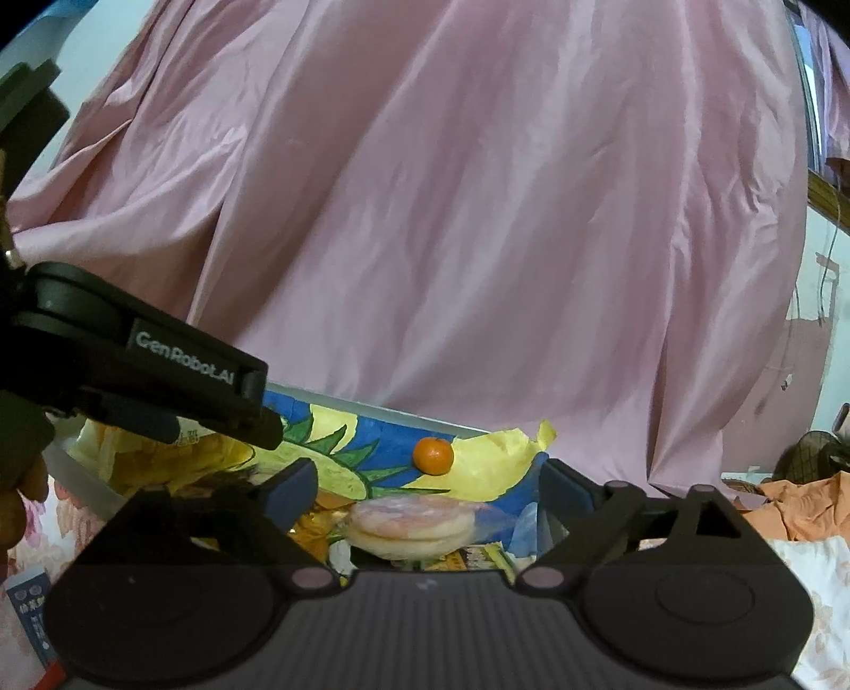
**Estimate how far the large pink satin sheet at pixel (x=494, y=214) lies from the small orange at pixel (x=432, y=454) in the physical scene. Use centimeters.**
roughly 24.3 centimeters

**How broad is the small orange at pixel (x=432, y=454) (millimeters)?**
Approximately 34 millimeters.

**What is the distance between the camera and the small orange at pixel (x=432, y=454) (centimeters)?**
About 32.2 centimeters from the camera.

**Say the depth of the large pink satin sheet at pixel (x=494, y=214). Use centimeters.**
Roughly 37.6 centimeters from the viewpoint.

